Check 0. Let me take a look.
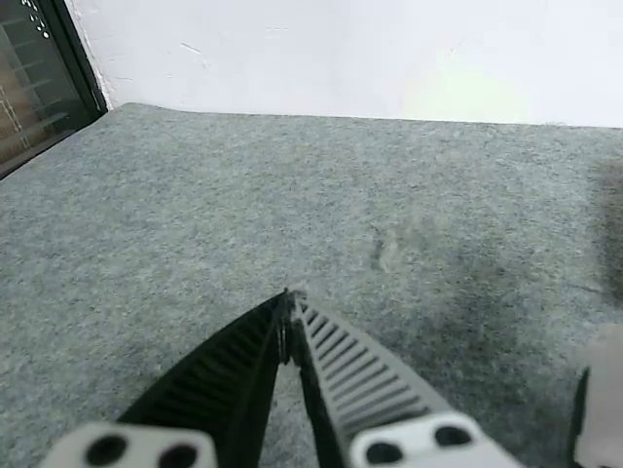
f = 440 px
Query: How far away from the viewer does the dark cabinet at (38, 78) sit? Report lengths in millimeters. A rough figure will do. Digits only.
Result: 478
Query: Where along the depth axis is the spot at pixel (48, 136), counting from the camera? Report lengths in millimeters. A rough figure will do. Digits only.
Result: 503
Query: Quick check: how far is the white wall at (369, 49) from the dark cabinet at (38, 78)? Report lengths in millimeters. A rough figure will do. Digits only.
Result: 357
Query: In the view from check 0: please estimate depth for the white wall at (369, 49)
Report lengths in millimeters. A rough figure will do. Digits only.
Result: 417
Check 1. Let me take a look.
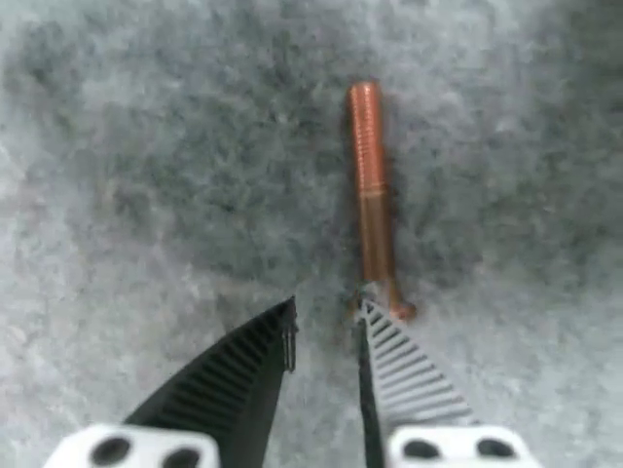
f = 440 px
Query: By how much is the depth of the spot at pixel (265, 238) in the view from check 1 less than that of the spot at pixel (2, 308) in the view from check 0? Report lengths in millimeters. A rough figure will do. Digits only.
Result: 141
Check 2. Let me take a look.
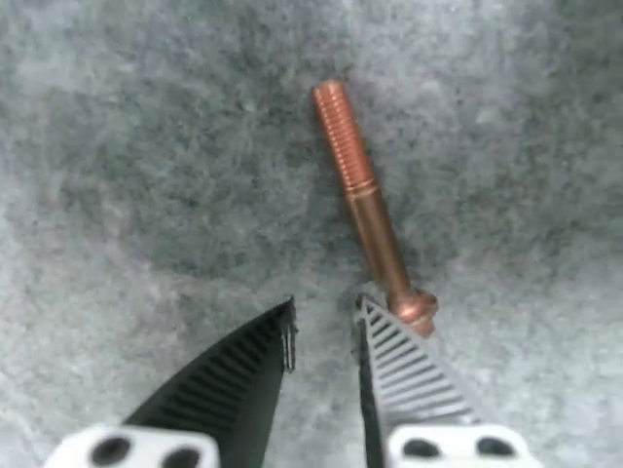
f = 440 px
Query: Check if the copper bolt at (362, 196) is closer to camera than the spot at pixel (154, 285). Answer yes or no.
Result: yes
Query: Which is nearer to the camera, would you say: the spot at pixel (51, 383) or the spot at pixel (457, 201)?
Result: spot at pixel (457, 201)
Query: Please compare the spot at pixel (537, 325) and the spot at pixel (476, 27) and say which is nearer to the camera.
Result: spot at pixel (476, 27)
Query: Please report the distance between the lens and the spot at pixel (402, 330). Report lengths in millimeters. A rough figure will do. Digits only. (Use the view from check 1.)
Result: 112
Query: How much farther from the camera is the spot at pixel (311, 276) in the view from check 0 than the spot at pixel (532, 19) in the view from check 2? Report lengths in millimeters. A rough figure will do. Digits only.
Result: 177
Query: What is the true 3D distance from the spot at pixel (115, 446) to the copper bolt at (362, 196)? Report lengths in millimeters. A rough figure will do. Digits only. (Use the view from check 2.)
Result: 83
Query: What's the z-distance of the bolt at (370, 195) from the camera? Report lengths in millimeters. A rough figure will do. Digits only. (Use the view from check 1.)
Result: 131
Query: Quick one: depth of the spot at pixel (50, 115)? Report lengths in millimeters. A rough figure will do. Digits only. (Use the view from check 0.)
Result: 500
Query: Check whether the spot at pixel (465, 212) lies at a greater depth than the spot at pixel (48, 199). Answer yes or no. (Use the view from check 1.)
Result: no
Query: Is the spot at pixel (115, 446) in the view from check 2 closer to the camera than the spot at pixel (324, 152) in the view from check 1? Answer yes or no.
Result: yes
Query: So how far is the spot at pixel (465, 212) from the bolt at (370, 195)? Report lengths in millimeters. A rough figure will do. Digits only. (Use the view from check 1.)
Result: 30
